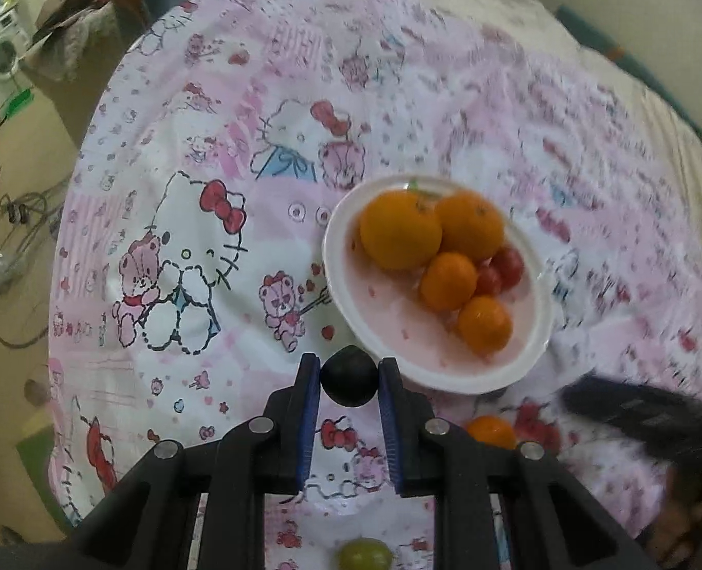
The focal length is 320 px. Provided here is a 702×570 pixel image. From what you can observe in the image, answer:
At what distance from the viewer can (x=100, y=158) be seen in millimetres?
225

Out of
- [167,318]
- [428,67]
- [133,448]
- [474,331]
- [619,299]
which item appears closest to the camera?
[133,448]

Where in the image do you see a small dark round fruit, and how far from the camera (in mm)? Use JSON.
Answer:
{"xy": [348, 385], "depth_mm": 110}

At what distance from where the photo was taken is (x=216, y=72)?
283 mm

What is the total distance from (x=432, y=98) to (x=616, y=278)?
1.048ft

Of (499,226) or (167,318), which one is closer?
(167,318)

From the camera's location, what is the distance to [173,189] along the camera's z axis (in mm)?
207

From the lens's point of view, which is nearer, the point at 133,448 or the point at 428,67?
the point at 133,448

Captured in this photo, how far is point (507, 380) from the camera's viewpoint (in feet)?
0.619

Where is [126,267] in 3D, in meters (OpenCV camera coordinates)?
(-0.161, -0.013, 0.186)

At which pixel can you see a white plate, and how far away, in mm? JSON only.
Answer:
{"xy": [335, 265], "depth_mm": 212}

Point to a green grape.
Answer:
[365,558]

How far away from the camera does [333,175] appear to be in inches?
10.51

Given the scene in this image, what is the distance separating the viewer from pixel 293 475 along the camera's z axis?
6.5 centimetres

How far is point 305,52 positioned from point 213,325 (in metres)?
0.379

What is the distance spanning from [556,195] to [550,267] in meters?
0.115

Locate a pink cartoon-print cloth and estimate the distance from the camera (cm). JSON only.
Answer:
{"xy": [202, 213], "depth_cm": 21.0}

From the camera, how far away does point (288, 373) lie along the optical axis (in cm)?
19.3

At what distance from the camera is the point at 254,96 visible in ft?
0.956

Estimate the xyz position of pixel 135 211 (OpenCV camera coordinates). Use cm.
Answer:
(-17.3, -5.9, 20.8)

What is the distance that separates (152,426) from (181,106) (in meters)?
0.287
